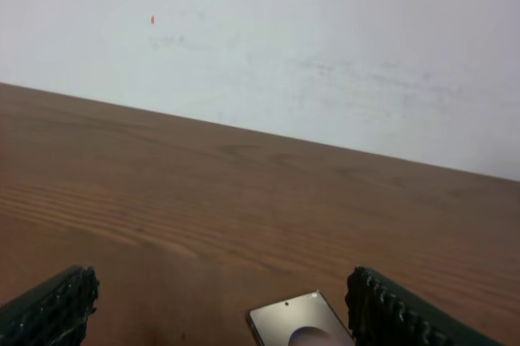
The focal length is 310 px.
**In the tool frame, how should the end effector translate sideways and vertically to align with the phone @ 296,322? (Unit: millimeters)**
Move the gripper 62 millimeters right and 155 millimeters down.

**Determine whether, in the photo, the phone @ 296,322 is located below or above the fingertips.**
The phone @ 296,322 appears below the fingertips in the photo.

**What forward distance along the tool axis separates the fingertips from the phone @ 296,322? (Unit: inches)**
About 4.3 inches.

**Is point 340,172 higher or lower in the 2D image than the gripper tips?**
In the 2D image, point 340,172 appears higher than the gripper tips.

